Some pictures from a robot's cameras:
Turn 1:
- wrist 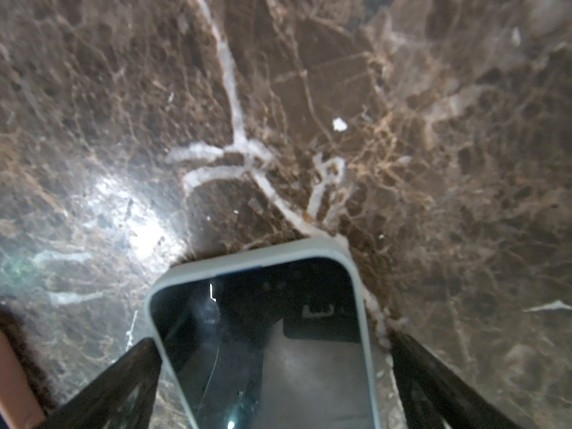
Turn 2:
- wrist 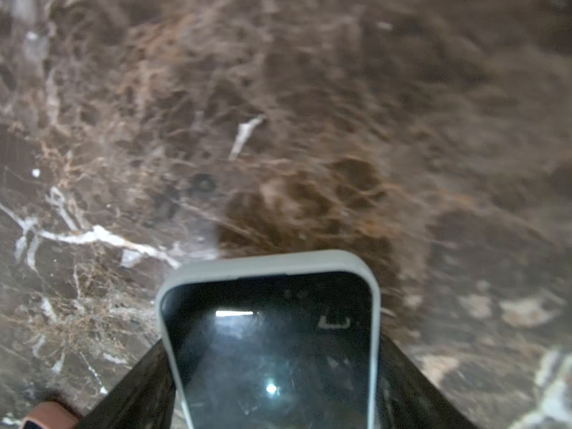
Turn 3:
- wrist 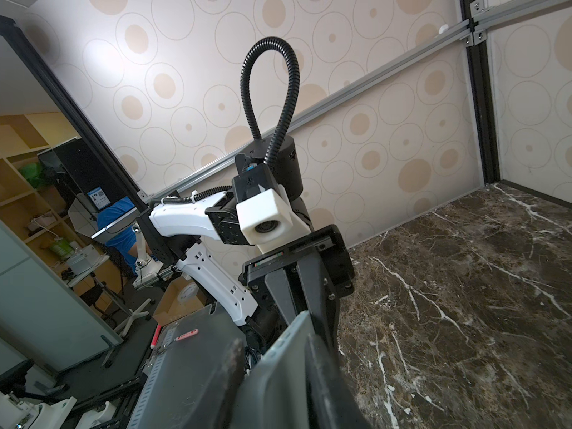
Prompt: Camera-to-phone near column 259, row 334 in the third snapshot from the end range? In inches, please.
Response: 3.5

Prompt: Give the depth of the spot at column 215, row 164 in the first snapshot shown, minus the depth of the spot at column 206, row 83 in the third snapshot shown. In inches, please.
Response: -22.2

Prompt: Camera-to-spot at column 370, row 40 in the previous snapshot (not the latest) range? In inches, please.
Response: 2.7

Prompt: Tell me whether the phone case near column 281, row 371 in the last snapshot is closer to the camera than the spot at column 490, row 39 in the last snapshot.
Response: Yes.

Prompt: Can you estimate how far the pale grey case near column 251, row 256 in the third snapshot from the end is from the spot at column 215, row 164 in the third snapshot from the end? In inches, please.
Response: 1.2

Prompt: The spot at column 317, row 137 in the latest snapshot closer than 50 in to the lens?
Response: Yes.

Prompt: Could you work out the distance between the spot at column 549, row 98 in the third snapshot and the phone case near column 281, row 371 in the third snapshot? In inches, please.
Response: 32.3

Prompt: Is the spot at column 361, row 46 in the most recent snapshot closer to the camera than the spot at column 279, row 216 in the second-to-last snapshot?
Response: No.

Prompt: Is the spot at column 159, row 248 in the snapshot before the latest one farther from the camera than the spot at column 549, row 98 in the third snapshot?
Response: No.

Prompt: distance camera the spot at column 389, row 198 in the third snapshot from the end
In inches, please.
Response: 3.2

